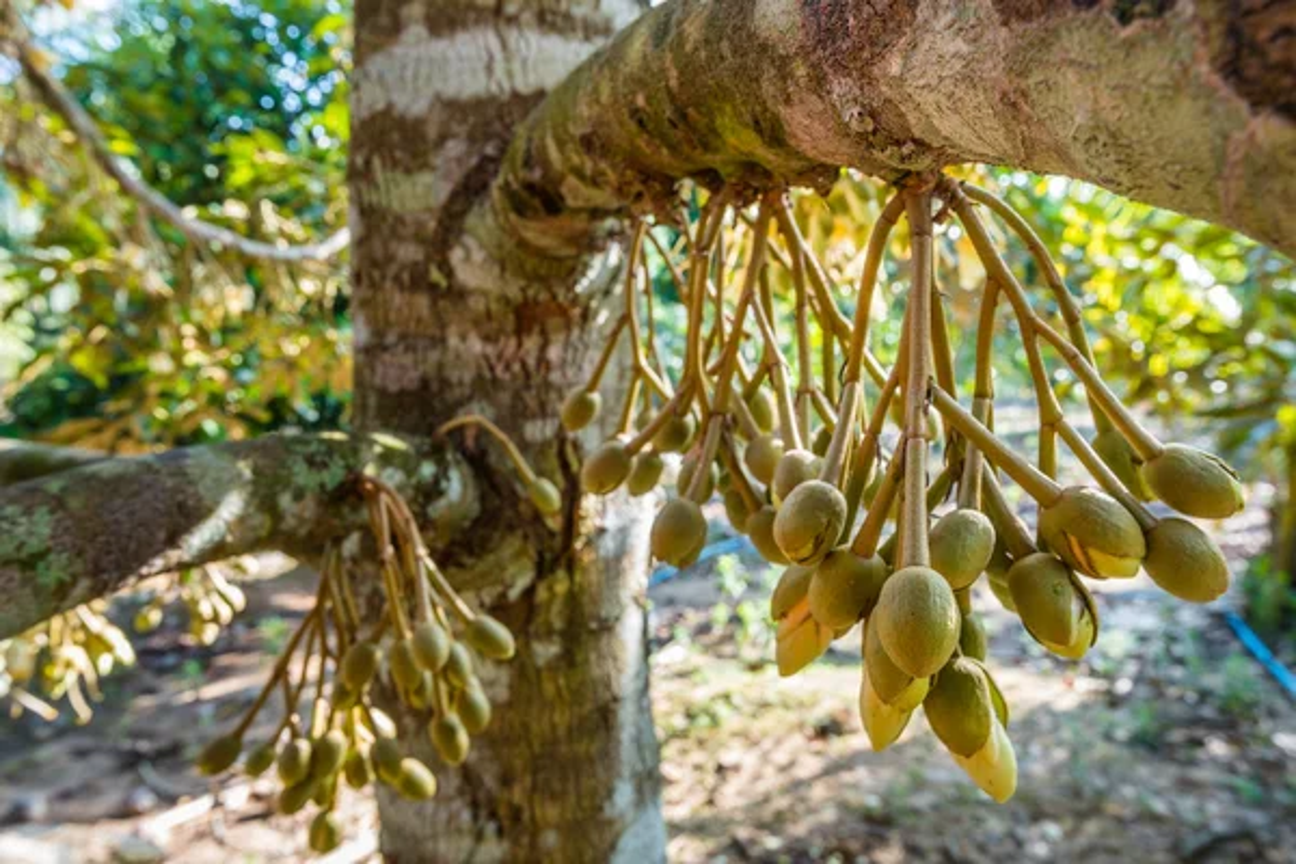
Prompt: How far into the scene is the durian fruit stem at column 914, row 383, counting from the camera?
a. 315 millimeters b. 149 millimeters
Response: a

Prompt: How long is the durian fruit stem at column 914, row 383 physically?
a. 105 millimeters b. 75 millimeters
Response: a

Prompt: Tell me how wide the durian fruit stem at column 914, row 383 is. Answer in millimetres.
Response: 6 millimeters

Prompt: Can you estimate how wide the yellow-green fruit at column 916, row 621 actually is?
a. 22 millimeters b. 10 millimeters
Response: a

